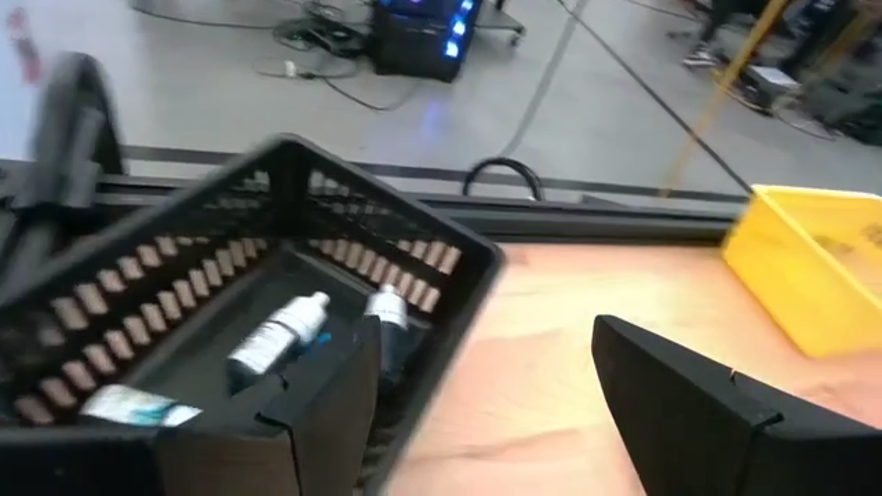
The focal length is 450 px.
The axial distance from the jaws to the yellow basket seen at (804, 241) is 6.2 in.
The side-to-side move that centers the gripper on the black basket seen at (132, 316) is 4.6 in left.
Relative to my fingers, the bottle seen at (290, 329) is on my left.
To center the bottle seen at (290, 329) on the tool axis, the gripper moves 2.8 in left and 1.3 in down.
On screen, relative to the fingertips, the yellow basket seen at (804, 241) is higher.
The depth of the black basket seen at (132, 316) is 6.0 in.
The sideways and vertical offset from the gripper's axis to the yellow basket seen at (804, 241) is 8.1 in right and 1.2 in down.
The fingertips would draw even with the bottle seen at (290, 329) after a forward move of 2.3 in.
